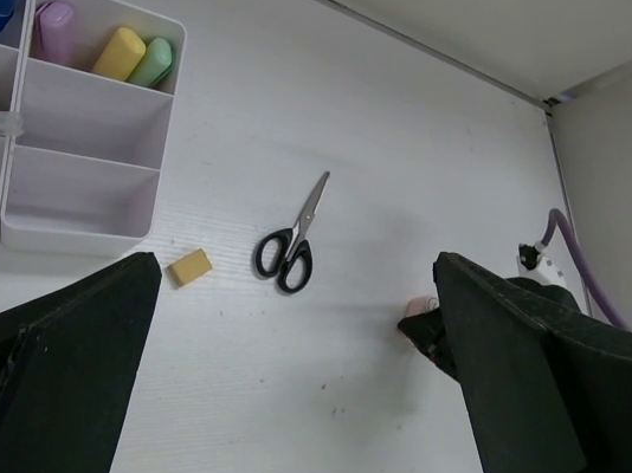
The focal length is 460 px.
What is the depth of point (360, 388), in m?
0.489
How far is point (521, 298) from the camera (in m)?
0.101
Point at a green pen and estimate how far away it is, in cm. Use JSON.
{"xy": [154, 67], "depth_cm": 33.4}
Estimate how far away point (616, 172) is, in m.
0.878
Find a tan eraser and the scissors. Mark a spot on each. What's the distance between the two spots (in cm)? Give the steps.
Tan eraser: pixel (191, 266), depth ≈ 41.1 cm
Scissors: pixel (294, 248), depth ≈ 48.5 cm
Offset in the image plane ≈ 8.9 cm
Depth offset = 48.5 - 41.1 = 7.4 cm
Straight-line distance = sqrt(offset in the image plane^2 + depth offset^2) = sqrt(8.9^2 + 7.4^2) = 11.6 cm
